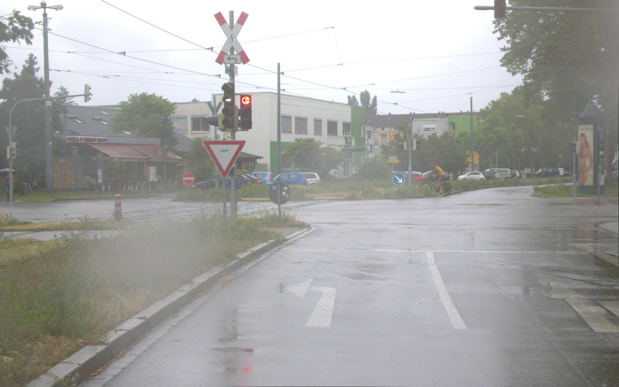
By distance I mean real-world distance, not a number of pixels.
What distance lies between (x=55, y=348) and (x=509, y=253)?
13.6m

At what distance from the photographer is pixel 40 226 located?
93.9ft

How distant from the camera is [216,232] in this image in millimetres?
19177

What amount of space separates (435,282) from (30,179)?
57.9 m

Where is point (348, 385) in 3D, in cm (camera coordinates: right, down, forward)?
(30, 142, 803)

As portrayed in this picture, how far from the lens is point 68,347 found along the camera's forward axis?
873 cm

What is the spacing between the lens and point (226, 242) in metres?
17.3

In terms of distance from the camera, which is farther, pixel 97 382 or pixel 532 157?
pixel 532 157

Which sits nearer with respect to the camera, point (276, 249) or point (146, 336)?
point (146, 336)

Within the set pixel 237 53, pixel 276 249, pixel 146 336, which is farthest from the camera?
pixel 237 53

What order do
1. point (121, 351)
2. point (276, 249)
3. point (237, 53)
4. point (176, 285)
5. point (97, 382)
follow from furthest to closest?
point (237, 53), point (276, 249), point (176, 285), point (121, 351), point (97, 382)

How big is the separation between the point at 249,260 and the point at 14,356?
31.2 feet

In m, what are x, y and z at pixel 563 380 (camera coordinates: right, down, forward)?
(1.93, 1.43, 8.33)

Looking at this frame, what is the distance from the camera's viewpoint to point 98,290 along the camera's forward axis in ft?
39.0

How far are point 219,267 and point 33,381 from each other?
29.3ft

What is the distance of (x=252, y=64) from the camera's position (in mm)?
26094

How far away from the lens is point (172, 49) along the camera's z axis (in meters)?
21.1

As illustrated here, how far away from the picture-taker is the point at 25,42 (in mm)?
8428

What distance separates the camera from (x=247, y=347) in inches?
838

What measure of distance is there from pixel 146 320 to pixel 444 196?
45.2 m

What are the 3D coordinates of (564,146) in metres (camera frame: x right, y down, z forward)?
(6.15, -1.03, 26.49)

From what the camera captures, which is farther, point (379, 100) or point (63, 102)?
point (63, 102)

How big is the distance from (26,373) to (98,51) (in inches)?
758
